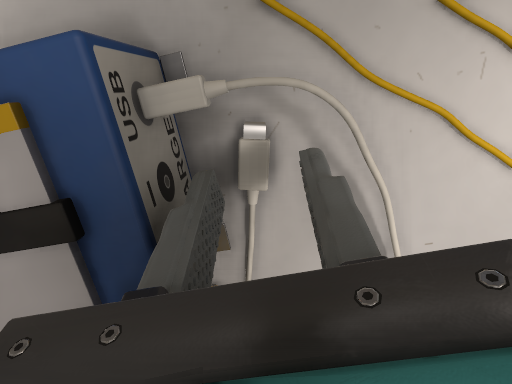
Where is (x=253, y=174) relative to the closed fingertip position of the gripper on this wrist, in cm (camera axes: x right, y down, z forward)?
(-0.3, -0.3, 2.5)

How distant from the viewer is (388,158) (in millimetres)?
179

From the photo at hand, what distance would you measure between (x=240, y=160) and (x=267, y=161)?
15mm

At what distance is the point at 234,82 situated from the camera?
133 mm

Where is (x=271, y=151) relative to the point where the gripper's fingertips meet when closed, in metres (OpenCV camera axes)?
(0.007, -0.016, 0.030)

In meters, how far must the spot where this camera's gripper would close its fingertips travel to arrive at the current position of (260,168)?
0.025

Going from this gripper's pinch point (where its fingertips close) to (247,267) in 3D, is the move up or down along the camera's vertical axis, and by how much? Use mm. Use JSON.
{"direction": "down", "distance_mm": 55}

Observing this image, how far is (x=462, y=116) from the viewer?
0.555 feet

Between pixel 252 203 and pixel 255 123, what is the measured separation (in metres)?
0.046

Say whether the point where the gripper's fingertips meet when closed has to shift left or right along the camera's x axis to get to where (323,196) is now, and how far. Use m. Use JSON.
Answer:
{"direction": "right", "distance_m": 0.021}

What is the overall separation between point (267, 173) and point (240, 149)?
0.79 inches

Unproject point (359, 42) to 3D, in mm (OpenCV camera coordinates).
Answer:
(52, -76, 162)

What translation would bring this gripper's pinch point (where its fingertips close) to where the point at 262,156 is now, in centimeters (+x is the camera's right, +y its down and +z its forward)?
(0.2, -1.3, 2.2)

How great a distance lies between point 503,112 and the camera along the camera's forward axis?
16.7 centimetres

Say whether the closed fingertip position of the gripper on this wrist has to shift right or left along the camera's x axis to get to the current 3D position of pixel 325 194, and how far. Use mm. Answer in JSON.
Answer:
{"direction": "right", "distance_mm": 22}

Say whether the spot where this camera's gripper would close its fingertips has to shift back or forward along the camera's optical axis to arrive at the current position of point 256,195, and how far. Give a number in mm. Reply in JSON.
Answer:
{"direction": "forward", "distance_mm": 31}

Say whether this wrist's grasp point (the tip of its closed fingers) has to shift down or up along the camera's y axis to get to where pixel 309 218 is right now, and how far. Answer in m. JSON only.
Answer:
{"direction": "down", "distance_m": 0.023}

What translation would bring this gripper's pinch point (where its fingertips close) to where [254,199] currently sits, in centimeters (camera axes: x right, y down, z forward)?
(-0.3, 1.1, 3.2)

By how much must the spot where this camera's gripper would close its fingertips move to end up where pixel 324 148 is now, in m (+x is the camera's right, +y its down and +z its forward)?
(0.037, -0.018, 0.027)

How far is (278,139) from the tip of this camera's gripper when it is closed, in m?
0.037
